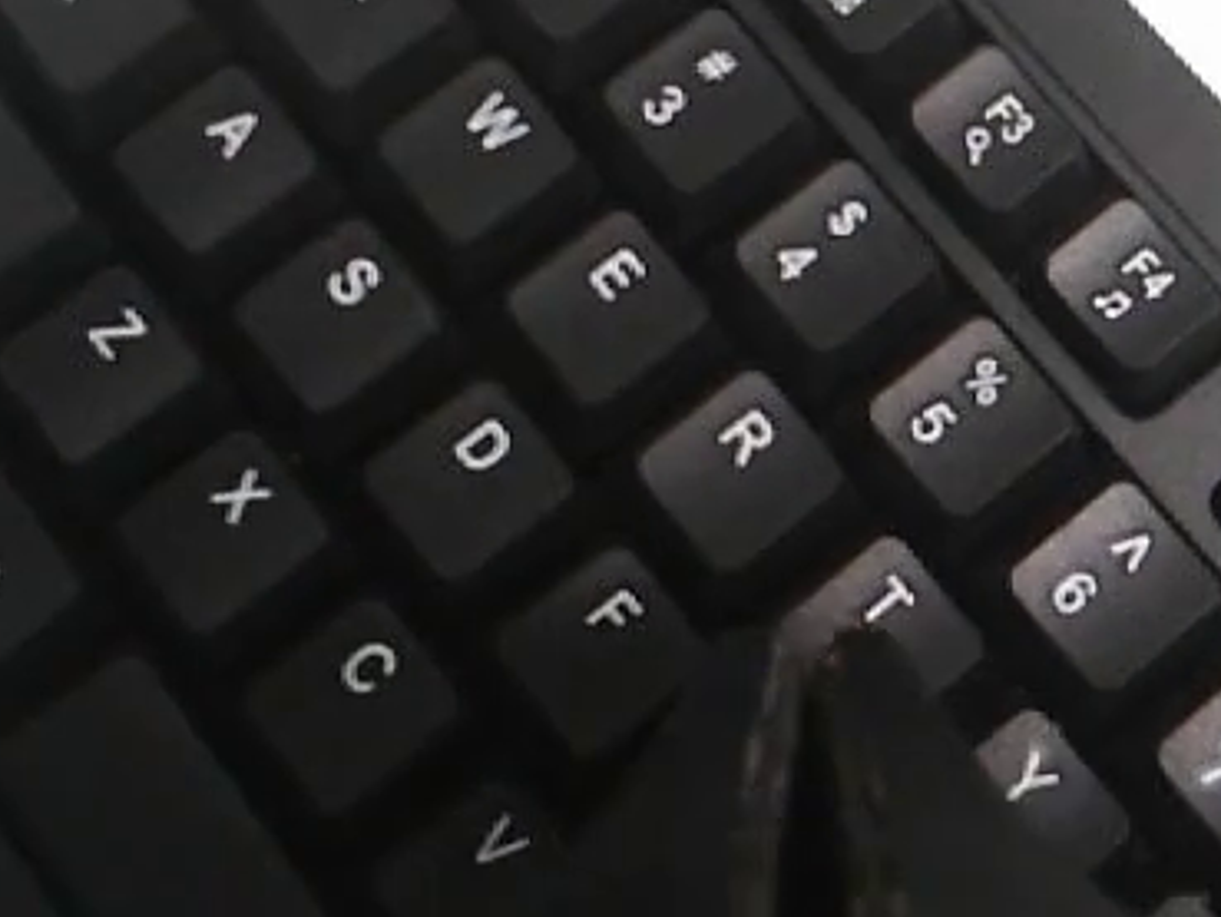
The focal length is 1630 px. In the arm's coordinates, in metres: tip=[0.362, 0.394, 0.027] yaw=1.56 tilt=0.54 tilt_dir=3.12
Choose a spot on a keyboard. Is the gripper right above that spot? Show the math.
Keyboard: at (445, 183)
Spot straight below the gripper: (791, 816)
Offset right in the picture ≈ -0.033 m
Offset up in the picture ≈ 0.056 m
Picture right, in the arm's axes = (cos(yaw), sin(yaw)) = (cos(1.56), sin(1.56)) = (0.011, 1.000)
Picture up, in the arm's axes = (-sin(yaw), cos(yaw)) = (-1.000, 0.011)
Move = offset right × picture right + offset up × picture up = -0.033 × (0.011, 1.000) + 0.056 × (-1.000, 0.011) = (-0.056, -0.032) m
Target = tip + move = (0.362, 0.394) + (-0.056, -0.032) = (0.306, 0.362) m
Distance to move = √((-0.056)² + (-0.032)²) = 0.064 m
Lined up (within 0.02 m)? 0.064 ≥ 0.02, so no
